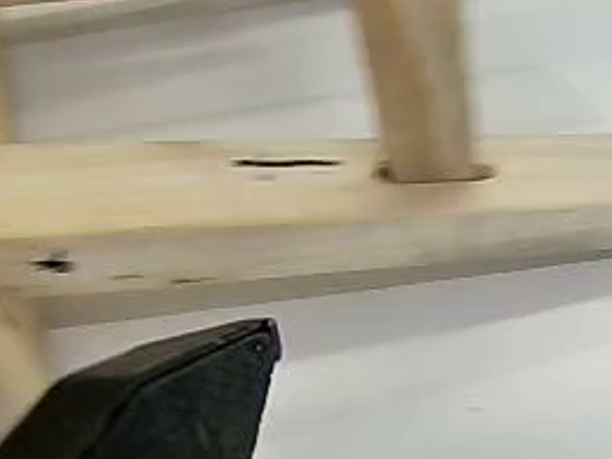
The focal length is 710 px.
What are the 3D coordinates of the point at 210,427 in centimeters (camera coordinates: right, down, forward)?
(-1.1, 2.3, 8.8)

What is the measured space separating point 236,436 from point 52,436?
0.095 ft

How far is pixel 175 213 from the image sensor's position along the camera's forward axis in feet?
0.622

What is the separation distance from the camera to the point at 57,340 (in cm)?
19.8

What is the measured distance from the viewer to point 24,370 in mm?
176

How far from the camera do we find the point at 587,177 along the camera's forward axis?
0.649ft

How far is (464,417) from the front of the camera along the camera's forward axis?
0.167 m

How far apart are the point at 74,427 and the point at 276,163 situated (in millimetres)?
136

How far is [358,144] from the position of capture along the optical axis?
20.7 centimetres

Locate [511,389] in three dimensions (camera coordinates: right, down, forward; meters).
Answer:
(0.050, 0.040, 0.170)

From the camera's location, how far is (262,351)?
103mm

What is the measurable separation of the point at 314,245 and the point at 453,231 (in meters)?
0.037

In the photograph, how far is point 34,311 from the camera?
7.91 inches

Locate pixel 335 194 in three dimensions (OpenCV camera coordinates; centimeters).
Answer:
(0.8, -0.9, 19.4)

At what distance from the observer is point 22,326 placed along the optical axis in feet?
0.629
